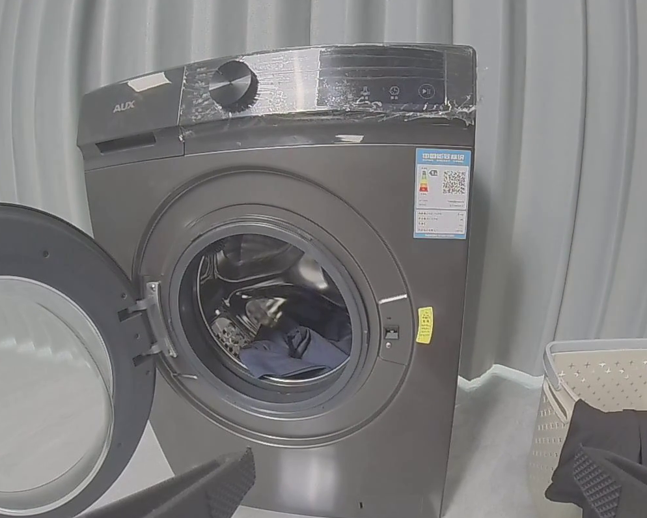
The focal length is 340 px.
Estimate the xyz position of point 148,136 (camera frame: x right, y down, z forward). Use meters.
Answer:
(-0.252, -0.171, 0.458)

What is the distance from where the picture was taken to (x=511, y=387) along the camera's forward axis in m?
0.945

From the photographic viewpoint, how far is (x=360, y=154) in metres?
0.396

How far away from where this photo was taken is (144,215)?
0.496m

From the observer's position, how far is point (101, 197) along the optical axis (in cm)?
50.8

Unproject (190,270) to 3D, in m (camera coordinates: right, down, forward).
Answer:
(-0.208, 0.016, 0.527)

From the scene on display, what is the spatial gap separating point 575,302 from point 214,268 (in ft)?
3.564

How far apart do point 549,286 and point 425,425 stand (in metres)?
0.691

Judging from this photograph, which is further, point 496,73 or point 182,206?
point 496,73

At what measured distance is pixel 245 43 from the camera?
947mm

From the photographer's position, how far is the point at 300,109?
15.39 inches

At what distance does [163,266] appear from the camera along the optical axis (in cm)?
52.3

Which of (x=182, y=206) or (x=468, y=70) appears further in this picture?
(x=182, y=206)

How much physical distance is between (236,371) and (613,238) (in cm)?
107.6

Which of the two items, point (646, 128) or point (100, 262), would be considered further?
point (646, 128)

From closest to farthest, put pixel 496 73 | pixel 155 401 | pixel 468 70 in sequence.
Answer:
pixel 468 70 < pixel 155 401 < pixel 496 73

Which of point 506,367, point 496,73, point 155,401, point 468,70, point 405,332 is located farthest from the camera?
point 506,367

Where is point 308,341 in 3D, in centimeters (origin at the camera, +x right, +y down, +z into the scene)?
(-3.8, 18.1, 74.9)

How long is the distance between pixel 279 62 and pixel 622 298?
1201mm

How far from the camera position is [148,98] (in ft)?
1.451

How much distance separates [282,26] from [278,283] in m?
0.694

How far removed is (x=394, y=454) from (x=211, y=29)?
1146mm

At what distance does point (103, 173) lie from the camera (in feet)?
1.626
